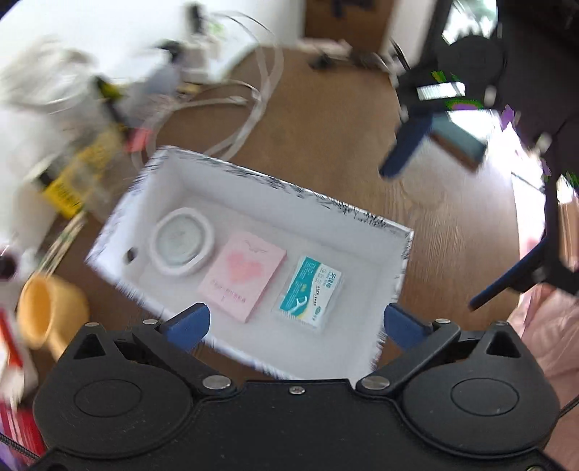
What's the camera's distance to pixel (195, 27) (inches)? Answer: It's 16.9 in away.
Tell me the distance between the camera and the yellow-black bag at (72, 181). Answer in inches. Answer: The camera is 9.1 in from the yellow-black bag at (72, 181).
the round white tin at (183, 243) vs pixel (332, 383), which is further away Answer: I'd go with the round white tin at (183, 243).
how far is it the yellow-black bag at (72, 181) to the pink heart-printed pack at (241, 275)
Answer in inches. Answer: About 9.2 in.
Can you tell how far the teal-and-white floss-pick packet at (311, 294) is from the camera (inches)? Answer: It's about 10.6 in away.
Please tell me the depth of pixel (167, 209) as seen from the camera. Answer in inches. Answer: Approximately 10.9 in.
